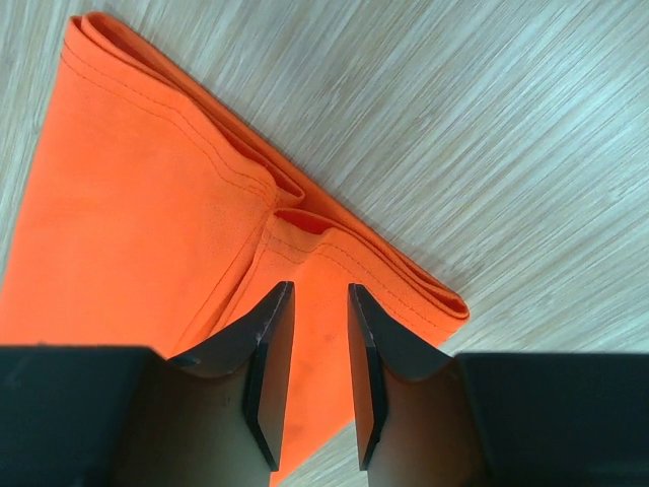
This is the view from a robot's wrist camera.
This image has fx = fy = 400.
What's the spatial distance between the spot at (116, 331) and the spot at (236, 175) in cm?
14
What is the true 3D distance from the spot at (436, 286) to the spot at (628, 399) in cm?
15
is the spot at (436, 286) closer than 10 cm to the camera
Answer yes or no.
no
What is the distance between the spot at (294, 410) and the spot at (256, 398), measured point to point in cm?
18
